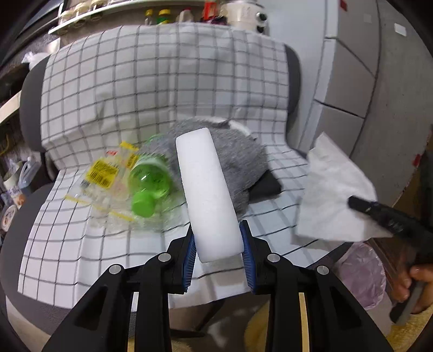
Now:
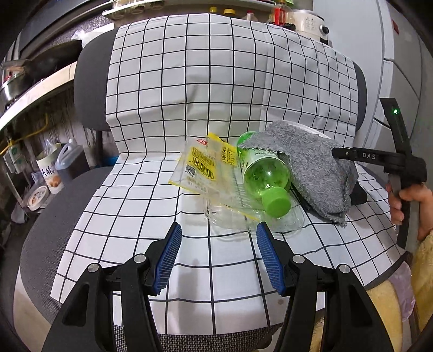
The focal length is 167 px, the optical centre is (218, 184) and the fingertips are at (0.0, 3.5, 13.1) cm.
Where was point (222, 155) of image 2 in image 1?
[129, 161]
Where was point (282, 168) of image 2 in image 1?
[161, 171]
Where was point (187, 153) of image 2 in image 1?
[91, 167]
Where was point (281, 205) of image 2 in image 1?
[140, 208]
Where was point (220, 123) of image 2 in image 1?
[130, 131]
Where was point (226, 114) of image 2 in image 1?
[134, 122]
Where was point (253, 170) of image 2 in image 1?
[133, 176]
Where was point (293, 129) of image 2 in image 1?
[189, 127]
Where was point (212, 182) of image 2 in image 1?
[106, 190]
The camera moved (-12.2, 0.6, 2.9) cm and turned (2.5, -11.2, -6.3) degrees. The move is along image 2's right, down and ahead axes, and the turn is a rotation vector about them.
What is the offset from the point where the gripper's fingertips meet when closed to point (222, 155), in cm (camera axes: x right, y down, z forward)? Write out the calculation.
In image 1: (129, 161)
Lens distortion: too large to triangulate
Depth by eye ≈ 30.9 cm
Right of the camera = (x − centre x) × depth ÷ focal length = (222 − 218) × 30.9 ÷ 167 = 0.7 cm
Down from the camera = (y − centre y) × depth ÷ focal length = (155 − 184) × 30.9 ÷ 167 = -5.4 cm
From the fingertips = (right, down, depth) − fingertips = (0.7, -5.4, 30.9) − (0.0, 3.5, 13.1) = (0.7, -8.9, 17.8) cm
Between the fingers? no
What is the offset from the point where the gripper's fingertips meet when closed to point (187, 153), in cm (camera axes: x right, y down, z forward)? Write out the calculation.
In image 1: (91, 167)
Lens distortion: too large to triangulate
Depth by eye ≈ 22.1 cm
Right of the camera = (x − centre x) × depth ÷ focal length = (187 − 218) × 22.1 ÷ 167 = -4.1 cm
Down from the camera = (y − centre y) × depth ÷ focal length = (153 − 184) × 22.1 ÷ 167 = -4.1 cm
From the fingertips = (right, down, depth) − fingertips = (-4.1, -4.1, 22.1) − (0.0, 3.5, 13.1) = (-4.1, -7.6, 9.0) cm
Between the fingers? no
